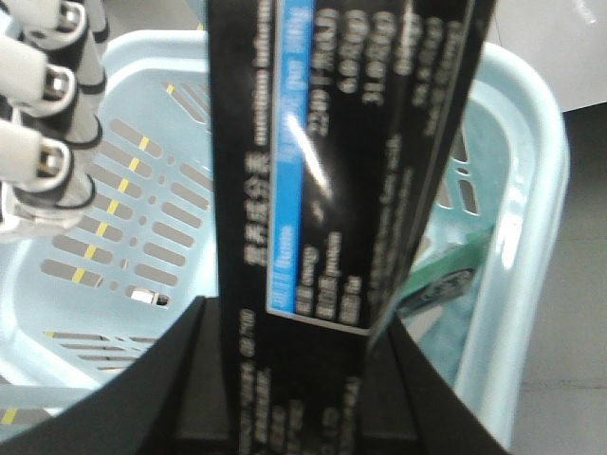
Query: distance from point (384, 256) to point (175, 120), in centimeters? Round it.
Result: approx. 33 cm
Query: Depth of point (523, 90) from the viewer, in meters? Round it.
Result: approx. 0.19 m
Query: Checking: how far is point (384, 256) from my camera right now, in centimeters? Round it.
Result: approx. 6 cm
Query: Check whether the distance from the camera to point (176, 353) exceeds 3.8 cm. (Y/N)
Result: Y
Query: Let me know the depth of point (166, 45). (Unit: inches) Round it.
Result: approx. 12 in
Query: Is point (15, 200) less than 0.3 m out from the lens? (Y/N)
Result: Y
